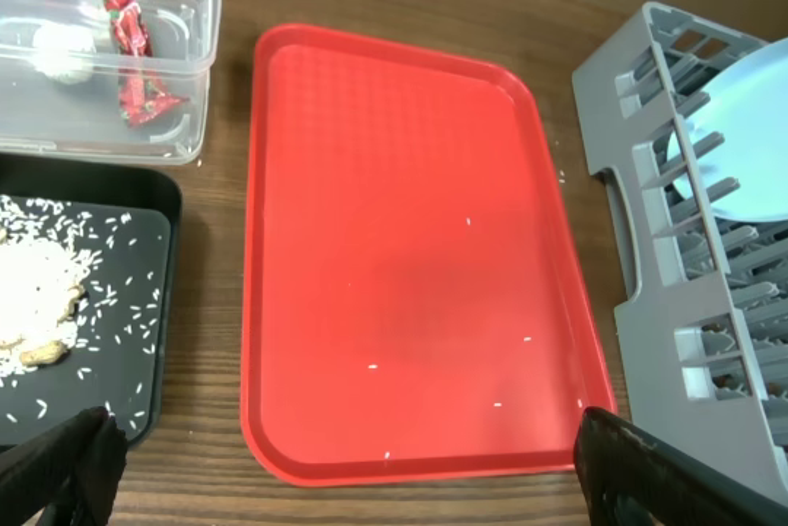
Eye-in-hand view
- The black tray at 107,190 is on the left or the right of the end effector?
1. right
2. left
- 2
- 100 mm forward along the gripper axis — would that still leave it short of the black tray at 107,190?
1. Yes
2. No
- 1
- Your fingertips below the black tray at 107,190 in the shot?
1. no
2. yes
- 2
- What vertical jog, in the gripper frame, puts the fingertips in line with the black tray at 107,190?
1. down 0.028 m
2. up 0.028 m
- 1
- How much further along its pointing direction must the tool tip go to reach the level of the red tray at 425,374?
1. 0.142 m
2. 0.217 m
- 2
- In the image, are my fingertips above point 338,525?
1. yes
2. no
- 1
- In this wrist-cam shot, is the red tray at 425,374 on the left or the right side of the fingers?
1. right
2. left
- 1
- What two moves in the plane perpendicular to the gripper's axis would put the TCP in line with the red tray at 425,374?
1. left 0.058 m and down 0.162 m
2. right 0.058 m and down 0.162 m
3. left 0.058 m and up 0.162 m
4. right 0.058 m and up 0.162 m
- 2
